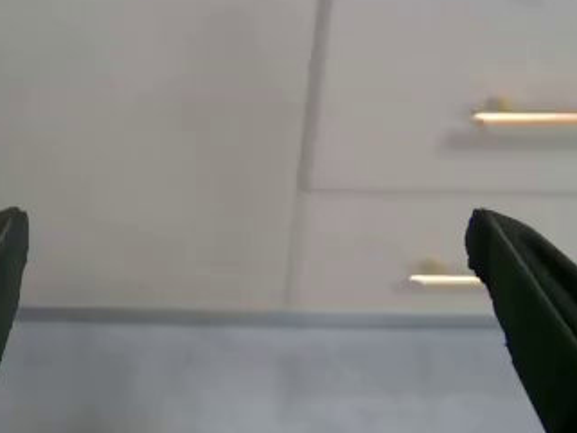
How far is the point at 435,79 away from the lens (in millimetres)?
587

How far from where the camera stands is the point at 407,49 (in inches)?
21.83

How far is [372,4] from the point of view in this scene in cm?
51.2

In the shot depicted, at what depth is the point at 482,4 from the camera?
527 mm

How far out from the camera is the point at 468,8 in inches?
20.74

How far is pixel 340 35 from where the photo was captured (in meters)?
0.533

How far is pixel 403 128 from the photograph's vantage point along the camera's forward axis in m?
0.637
